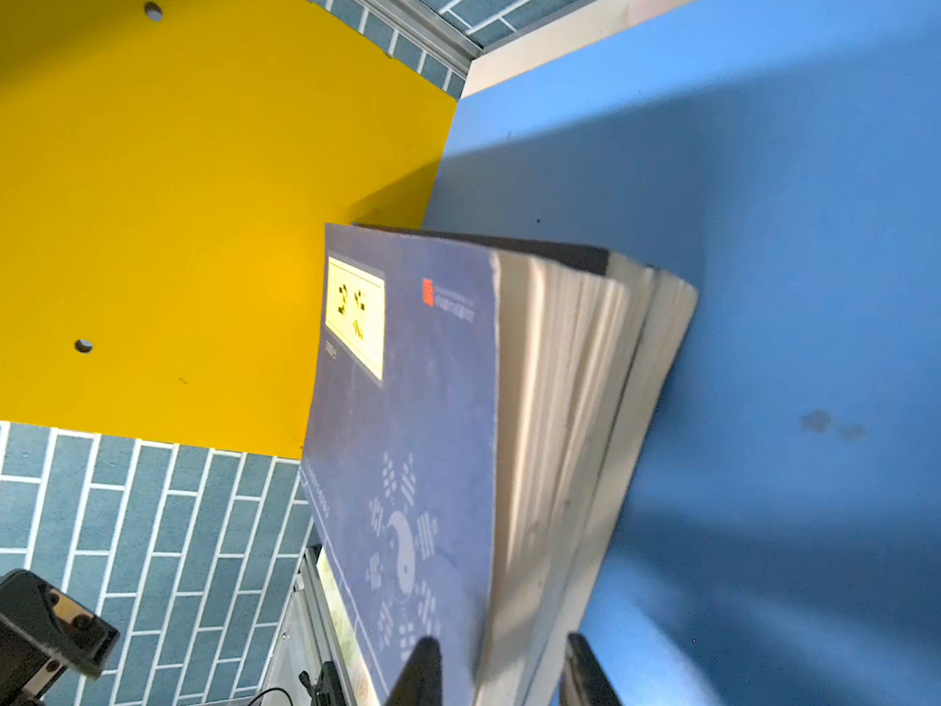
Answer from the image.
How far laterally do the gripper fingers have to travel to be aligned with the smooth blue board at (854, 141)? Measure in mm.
right 68
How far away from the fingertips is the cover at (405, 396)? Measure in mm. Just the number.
66
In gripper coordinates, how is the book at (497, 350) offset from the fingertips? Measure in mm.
right 2, up 56 and forward 18
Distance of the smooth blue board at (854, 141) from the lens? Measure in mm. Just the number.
86
